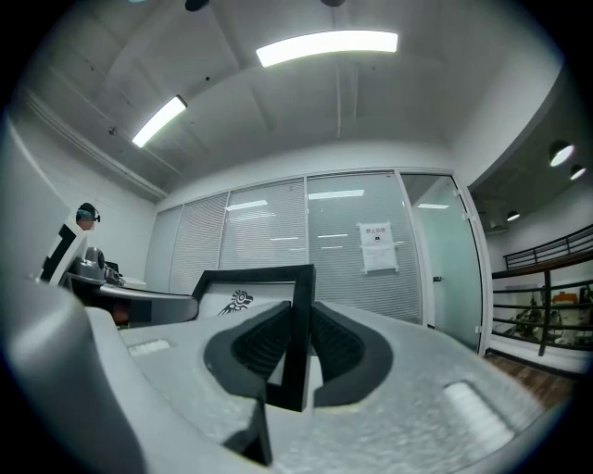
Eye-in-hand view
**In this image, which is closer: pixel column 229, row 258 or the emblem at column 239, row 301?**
Should be the emblem at column 239, row 301.

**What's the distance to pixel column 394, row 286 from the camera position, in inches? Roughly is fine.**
The depth is 45 inches.

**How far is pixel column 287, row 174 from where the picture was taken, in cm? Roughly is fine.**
It's 176 centimetres away.

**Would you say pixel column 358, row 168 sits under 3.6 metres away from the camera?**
Yes

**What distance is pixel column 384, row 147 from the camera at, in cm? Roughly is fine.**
It's roughly 158 centimetres from the lens.

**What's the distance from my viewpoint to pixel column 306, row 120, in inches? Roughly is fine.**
Approximately 77 inches.

